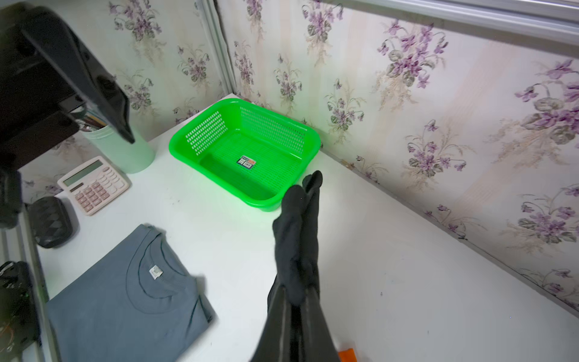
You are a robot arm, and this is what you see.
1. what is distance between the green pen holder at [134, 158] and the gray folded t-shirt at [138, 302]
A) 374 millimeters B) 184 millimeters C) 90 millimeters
A) 374 millimeters
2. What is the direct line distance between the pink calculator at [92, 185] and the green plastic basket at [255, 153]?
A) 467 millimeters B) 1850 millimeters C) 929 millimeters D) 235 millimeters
A) 467 millimeters
